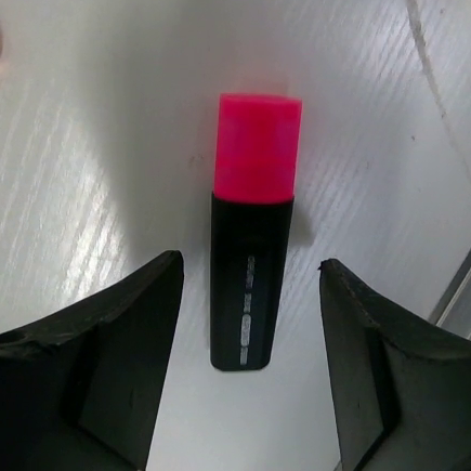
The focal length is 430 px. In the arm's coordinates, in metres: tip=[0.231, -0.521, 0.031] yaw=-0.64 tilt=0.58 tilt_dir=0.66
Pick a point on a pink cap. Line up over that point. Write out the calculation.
Pink cap: at (258, 125)
Spot straight below the gripper: (249, 262)
Gap right in the image ≈ 0.003 m
Gap up in the image ≈ 0.048 m
Image right, in the arm's axes = (cos(yaw), sin(yaw)) = (cos(-0.64), sin(-0.64)) = (0.802, -0.597)
Image up, in the arm's axes = (-sin(yaw), cos(yaw)) = (0.597, 0.802)
Move = gap right · image right + gap up · image up = 0.003 · (0.802, -0.597) + 0.048 · (0.597, 0.802) = (0.031, 0.037) m
Target = tip + move = (0.231, -0.521) + (0.031, 0.037) = (0.262, -0.484) m
Distance to move = √(0.031² + 0.037²) = 0.048 m
Lined up before moving (within 0.02 m)? 0.048 ≥ 0.02, so no
